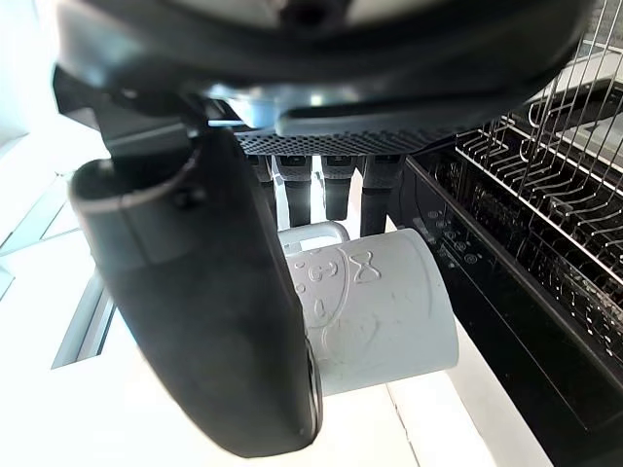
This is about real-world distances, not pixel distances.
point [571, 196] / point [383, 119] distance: 20.0 inches
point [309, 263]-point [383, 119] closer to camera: Point [383, 119]
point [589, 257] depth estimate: 14.1 inches
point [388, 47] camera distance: 1.7 inches
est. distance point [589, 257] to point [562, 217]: 2.7 inches
